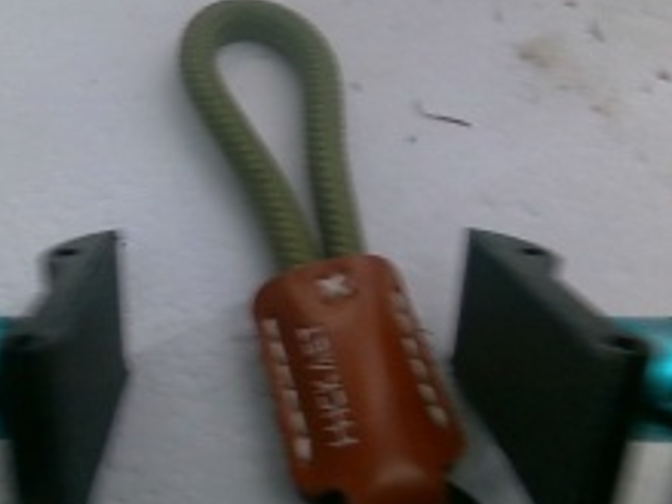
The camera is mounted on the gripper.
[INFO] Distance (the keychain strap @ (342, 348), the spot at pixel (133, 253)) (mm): 41
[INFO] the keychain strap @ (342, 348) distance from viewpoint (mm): 97
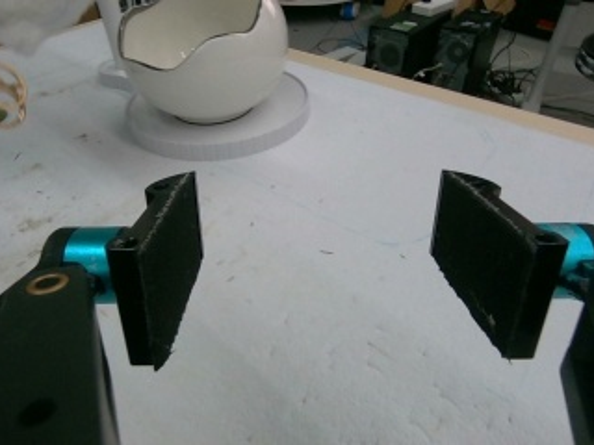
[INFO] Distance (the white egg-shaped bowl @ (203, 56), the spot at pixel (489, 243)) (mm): 240
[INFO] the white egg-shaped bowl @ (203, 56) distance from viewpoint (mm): 271
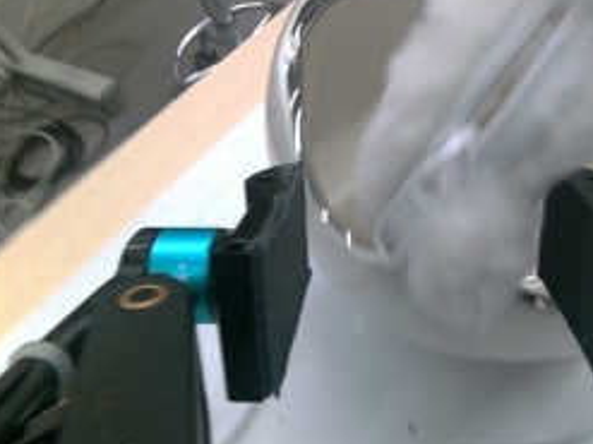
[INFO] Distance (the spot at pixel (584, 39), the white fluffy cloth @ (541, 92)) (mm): 9
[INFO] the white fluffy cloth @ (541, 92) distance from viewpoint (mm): 70
